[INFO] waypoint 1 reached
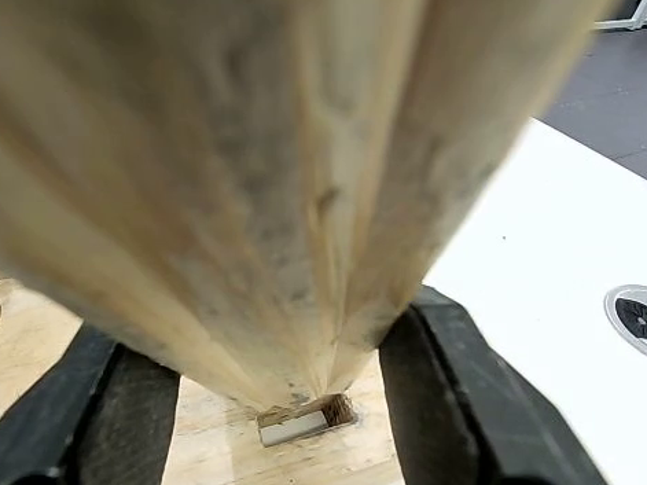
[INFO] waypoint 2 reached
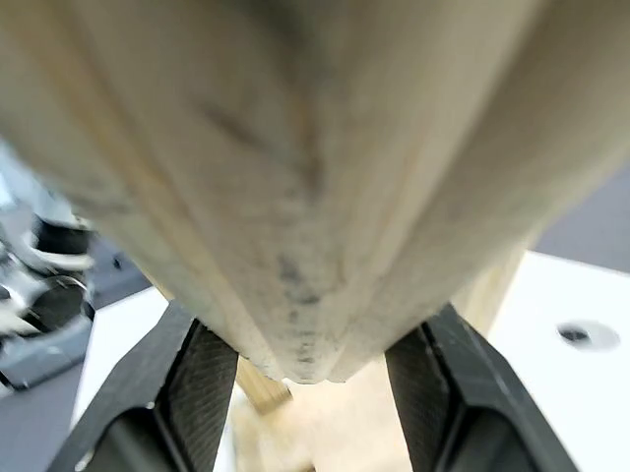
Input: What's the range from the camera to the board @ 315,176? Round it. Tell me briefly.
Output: Depth: 4 centimeters.
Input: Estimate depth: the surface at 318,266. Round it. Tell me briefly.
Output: Roughly 5 centimeters.
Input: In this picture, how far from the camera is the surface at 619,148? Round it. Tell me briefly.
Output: Around 4 centimeters.
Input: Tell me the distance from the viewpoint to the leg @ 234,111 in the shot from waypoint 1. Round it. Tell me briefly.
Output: 4 centimeters, roughly.
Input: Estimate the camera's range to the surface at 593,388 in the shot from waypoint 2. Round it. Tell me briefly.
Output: I'd estimate 27 centimeters.
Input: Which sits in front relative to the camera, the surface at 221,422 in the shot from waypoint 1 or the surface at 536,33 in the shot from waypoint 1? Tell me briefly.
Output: Should be the surface at 536,33 in the shot from waypoint 1.
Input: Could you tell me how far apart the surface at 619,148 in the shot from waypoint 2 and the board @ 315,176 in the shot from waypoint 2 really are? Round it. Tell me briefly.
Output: Around 4 centimeters.
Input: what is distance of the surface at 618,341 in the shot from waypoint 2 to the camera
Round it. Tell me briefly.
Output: The depth is 31 centimeters.
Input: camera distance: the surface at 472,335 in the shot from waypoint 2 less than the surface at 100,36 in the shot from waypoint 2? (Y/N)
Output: N.
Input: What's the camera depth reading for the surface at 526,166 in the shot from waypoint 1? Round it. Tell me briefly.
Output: About 34 centimeters.
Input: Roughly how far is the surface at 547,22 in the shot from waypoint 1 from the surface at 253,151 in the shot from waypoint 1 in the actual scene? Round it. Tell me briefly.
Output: Best guess: 3 centimeters.
